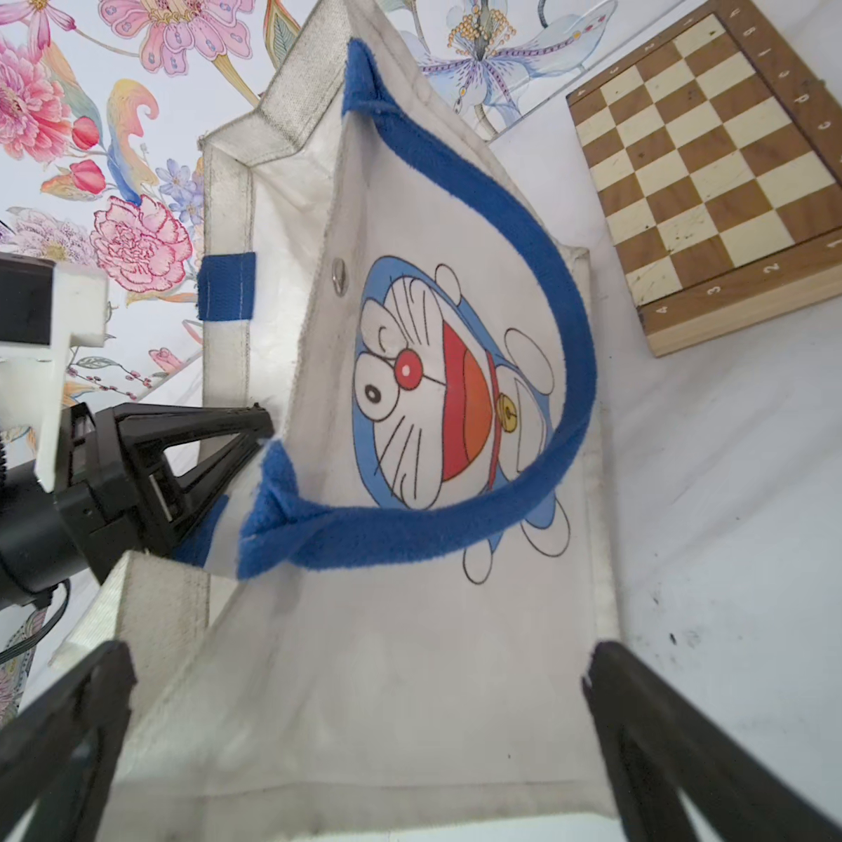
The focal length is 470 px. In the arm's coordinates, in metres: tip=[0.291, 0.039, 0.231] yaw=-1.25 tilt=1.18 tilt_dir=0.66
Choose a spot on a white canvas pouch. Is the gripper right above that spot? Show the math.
White canvas pouch: at (445, 366)
Spot straight below the gripper: (635, 718)
Error right in the picture ≈ -0.003 m
Error up in the picture ≈ 0.109 m
Picture right, in the arm's axes = (cos(yaw), sin(yaw)) = (cos(-1.25), sin(-1.25)) = (0.315, -0.949)
Picture up, in the arm's axes = (-sin(yaw), cos(yaw)) = (0.949, 0.315)
Move = error right · picture right + error up · picture up = -0.003 · (0.315, -0.949) + 0.109 · (0.949, 0.315) = (0.102, 0.037) m
New position = tip + move = (0.291, 0.039) + (0.102, 0.037) = (0.393, 0.076) m
Length of the move = √(0.102² + 0.037²) = 0.109 m
Lined up (within 0.02 m)? 0.109 ≥ 0.02, so no
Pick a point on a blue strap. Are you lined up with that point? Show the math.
Blue strap: at (225, 270)
Spot straight below the gripper: (635, 718)
Error right in the picture ≈ -0.115 m
Error up in the picture ≈ 0.205 m
Picture right, in the arm's axes = (cos(yaw), sin(yaw)) = (cos(-1.25), sin(-1.25)) = (0.315, -0.949)
Picture up, in the arm's axes = (-sin(yaw), cos(yaw)) = (0.949, 0.315)
Move = error right · picture right + error up · picture up = -0.115 · (0.315, -0.949) + 0.205 · (0.949, 0.315) = (0.158, 0.174) m
New position = tip + move = (0.291, 0.039) + (0.158, 0.174) = (0.449, 0.213) m
Length of the move = √(0.158² + 0.174²) = 0.235 m
Lined up (within 0.02 m)? 0.235 ≥ 0.02, so no
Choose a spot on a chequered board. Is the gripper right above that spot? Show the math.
Chequered board: at (716, 185)
Spot straight below the gripper: (635, 718)
Error right in the picture ≈ 0.128 m
Error up in the picture ≈ 0.249 m
Picture right, in the arm's axes = (cos(yaw), sin(yaw)) = (cos(-1.25), sin(-1.25)) = (0.315, -0.949)
Picture up, in the arm's axes = (-sin(yaw), cos(yaw)) = (0.949, 0.315)
Move = error right · picture right + error up · picture up = 0.128 · (0.315, -0.949) + 0.249 · (0.949, 0.315) = (0.277, -0.043) m
New position = tip + move = (0.291, 0.039) + (0.277, -0.043) = (0.568, -0.004) m
Length of the move = √(0.277² + (-0.043)²) = 0.280 m
Lined up (within 0.02 m)? 0.280 ≥ 0.02, so no
